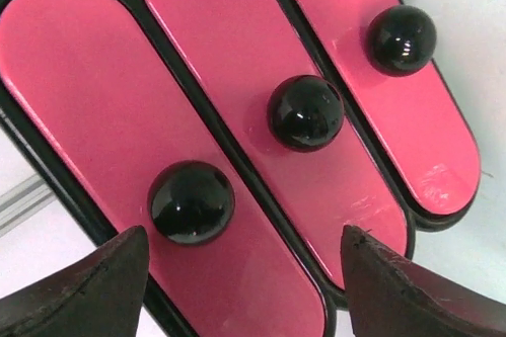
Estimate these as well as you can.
the glossy knob offset from fingertips along pointing direction	0.7 centimetres
the glossy knob left or right of hand	Left
lateral gap from the gripper to the drawer box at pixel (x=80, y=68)	5.6 centimetres left
the drawer box forward offset from the gripper tips along the gripper's pointing direction	4.4 centimetres
